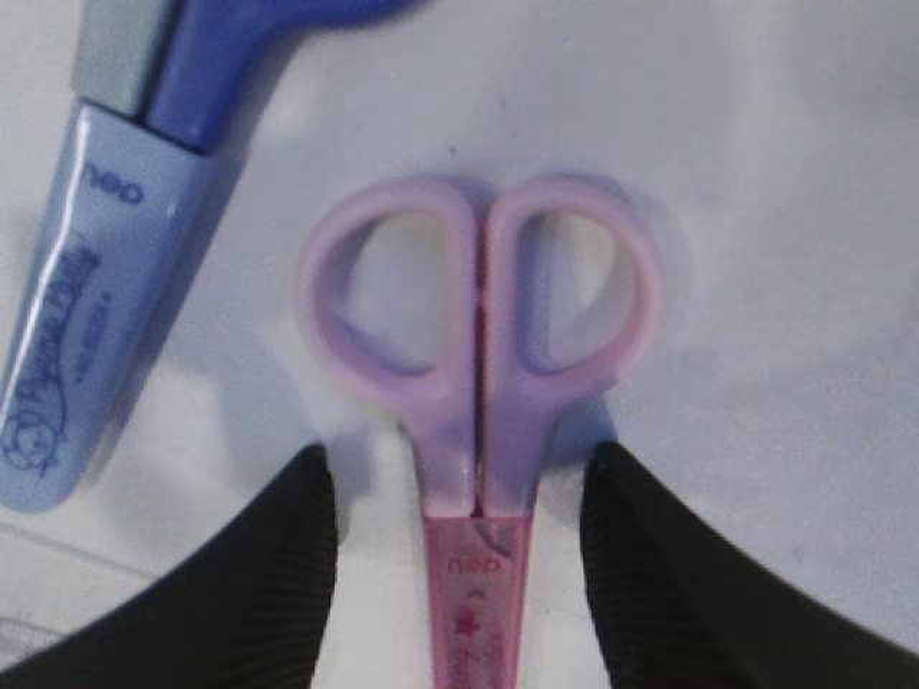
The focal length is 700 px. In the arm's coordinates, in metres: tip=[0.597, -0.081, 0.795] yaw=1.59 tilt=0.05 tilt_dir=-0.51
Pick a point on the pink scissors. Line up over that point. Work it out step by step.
Pink scissors: pixel (481, 359)
Going straight down, the gripper lands at: (455, 465)
Gap right in the picture ≈ 0.004 m
Gap up in the picture ≈ 0.022 m
Picture right, in the arm's axes = (cos(yaw), sin(yaw)) = (cos(1.59), sin(1.59)) = (-0.019, 1.000)
Picture up, in the arm's axes = (-sin(yaw), cos(yaw)) = (-1.000, -0.019)
Move = gap right × picture right + gap up × picture up = 0.004 × (-0.019, 1.000) + 0.022 × (-1.000, -0.019) = (-0.022, 0.004) m
Target = tip + move = (0.597, -0.081) + (-0.022, 0.004) = (0.575, -0.077) m
Length of the move = √((-0.022)² + 0.004²) = 0.022 m
Lined up before moving (within 0.02 m)? 0.022 ≥ 0.02, so no
